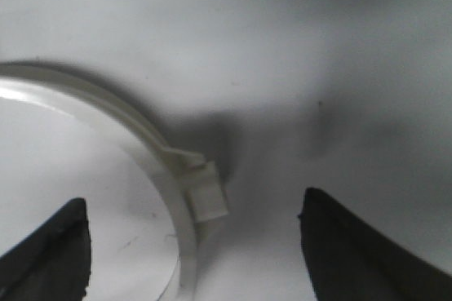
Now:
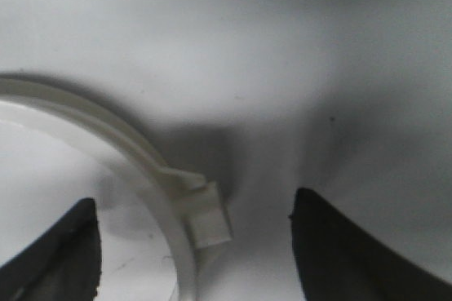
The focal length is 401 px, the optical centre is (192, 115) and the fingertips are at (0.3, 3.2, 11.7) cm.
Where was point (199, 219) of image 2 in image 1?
[199, 194]
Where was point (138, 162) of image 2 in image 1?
[143, 141]
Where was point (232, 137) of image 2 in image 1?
[231, 123]
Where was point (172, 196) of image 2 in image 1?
[175, 174]
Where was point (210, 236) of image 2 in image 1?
[209, 210]
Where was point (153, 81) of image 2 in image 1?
[156, 68]
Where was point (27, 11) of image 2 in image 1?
[42, 3]
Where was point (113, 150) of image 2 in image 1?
[122, 129]
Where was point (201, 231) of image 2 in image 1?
[201, 205]
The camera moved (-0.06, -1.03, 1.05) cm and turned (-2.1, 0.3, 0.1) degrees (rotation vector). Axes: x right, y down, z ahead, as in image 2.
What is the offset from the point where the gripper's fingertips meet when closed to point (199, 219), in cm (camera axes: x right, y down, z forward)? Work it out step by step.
Same point in image 1: (199, 194)
Lens distortion: small
Without the rotation = (199, 194) rotated by (2.1, -0.3, -0.1) degrees = (197, 179)
Shift in y = 179 - 219 = -40 px
Pixels from centre = 179 - 115 = 64 px
Depth = (focal length * move down - pixels from centre * move ahead) / shift = (401 * (-1.03) - 64 * 1.05) / (-40) = (-413.03 - 67.2) / (-40) = -480.23 / (-40) = 12.0 cm
Right of the camera = (x - centre x) * depth / focal length = (199 - 192) * 12.0 / 401 = 0.2 cm
Down from the camera = (y - centre y) * depth / focal length = (219 - 115) * 12.0 / 401 = 3.1 cm
From the fingertips = (right, down, depth) - fingertips = (0.2, 3.1, 12.0) - (0.3, 3.2, 11.7) = (-0.1, -0.1, 0.3) cm
Between the fingers? yes
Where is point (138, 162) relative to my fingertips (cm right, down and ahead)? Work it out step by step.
Same point in image 1: (143, 141)
Lens distortion: small
Without the rotation = (143, 141) rotated by (2.1, -0.3, -0.1) degrees = (141, 126)
Shift in y = 126 - 162 = -36 px
Pixels from centre = 126 - 115 = 11 px
Depth = (focal length * move down - pixels from centre * move ahead) / shift = (401 * (-1.03) - 11 * 1.05) / (-36) = (-413.03 - 11.55) / (-36) = -424.58 / (-36) = 11.8 cm
Right of the camera = (x - centre x) * depth / focal length = (138 - 192) * 11.8 / 401 = -1.6 cm
Down from the camera = (y - centre y) * depth / focal length = (162 - 115) * 11.8 / 401 = 1.4 cm
From the fingertips = (right, down, depth) - fingertips = (-1.6, 1.4, 11.8) - (0.3, 3.2, 11.7) = (-1.9, -1.8, 0.1) cm
Between the fingers? maybe
